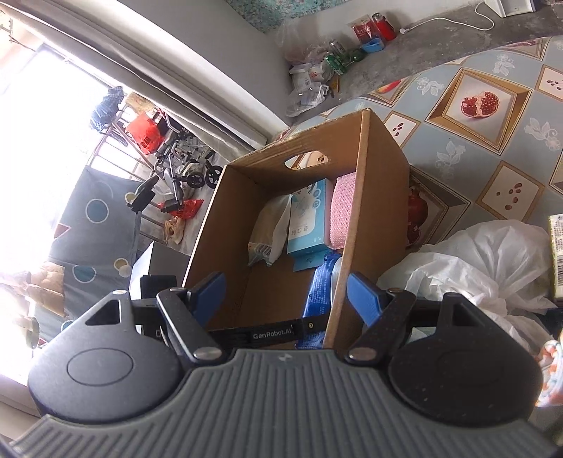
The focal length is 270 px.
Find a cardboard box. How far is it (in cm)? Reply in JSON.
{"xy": [309, 218], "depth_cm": 39.2}
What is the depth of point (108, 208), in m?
1.97
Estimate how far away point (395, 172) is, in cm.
29.5
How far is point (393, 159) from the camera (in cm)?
29.6
